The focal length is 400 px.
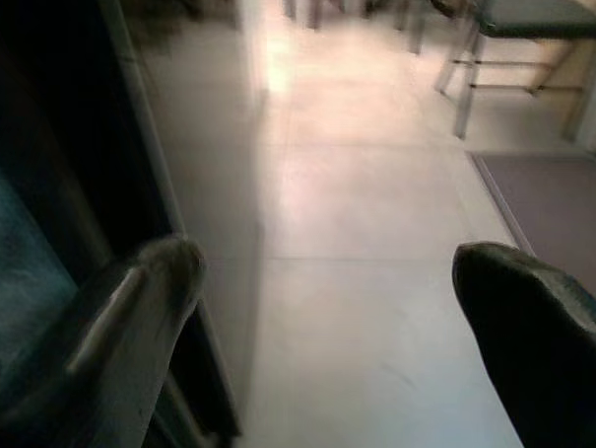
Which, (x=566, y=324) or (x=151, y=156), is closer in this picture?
(x=566, y=324)

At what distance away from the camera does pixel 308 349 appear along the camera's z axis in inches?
35.61

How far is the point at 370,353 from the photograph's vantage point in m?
0.890

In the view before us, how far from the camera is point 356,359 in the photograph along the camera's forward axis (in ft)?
2.894

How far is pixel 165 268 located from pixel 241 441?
0.819 m

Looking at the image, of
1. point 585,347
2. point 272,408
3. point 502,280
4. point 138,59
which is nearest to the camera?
point 585,347

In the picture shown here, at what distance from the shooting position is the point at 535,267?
0.077 metres

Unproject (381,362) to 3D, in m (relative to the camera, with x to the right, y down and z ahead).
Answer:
(0.184, 0.304, 0.876)

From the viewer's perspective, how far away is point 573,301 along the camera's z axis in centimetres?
6.8

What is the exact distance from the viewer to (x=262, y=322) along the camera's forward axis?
96.3cm

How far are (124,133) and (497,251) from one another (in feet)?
0.739

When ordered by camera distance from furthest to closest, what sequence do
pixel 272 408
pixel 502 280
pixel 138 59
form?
pixel 272 408 → pixel 138 59 → pixel 502 280

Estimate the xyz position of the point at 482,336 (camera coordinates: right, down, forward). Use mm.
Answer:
(42, 25, 91)

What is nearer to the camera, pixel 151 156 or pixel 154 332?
pixel 154 332

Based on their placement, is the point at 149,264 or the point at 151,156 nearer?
the point at 149,264

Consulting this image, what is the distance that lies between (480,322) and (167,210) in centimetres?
25.3

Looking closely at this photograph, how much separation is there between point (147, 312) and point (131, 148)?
206mm

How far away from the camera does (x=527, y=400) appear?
7.5 centimetres

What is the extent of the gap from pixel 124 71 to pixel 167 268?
0.611 feet

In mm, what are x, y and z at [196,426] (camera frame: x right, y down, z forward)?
(-138, 275, 540)

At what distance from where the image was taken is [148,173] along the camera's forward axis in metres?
0.271

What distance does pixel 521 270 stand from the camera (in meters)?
0.078

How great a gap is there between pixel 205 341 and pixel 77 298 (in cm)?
40.2
